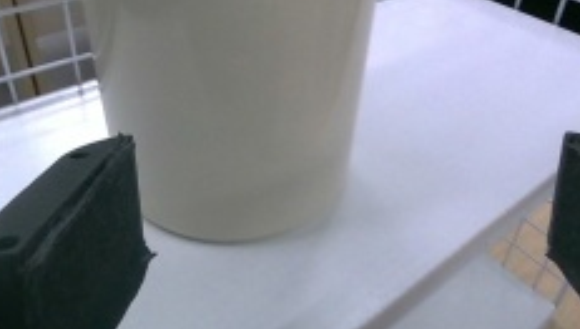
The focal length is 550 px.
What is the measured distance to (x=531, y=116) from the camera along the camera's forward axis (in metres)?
0.222

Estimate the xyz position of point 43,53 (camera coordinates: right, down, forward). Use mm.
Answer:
(-713, -321, 1564)

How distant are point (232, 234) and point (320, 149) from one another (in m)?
0.035

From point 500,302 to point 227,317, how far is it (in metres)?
0.291

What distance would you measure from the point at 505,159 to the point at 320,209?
0.077 metres

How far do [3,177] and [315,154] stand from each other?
0.106 meters

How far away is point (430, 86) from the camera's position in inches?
9.36

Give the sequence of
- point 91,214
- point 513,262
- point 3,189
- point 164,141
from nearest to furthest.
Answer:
point 91,214 < point 164,141 < point 3,189 < point 513,262

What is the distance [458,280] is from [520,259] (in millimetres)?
69

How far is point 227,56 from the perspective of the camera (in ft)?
0.411

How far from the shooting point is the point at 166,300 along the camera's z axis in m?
0.147

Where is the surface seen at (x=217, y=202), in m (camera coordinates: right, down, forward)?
(-0.020, 0.010, 0.151)

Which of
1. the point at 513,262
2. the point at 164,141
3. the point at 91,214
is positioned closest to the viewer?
the point at 91,214

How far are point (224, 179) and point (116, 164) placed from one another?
6.0 centimetres

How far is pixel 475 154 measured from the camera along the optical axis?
200mm

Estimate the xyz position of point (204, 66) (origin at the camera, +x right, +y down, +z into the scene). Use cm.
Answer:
(-2.0, -2.3, 12.7)

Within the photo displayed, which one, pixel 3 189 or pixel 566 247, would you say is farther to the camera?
pixel 3 189

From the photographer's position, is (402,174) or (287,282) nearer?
(287,282)

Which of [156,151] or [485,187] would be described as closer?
[156,151]

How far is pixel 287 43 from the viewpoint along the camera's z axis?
12.7 cm

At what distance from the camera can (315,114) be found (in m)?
0.144

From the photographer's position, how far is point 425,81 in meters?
0.240

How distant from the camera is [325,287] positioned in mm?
151
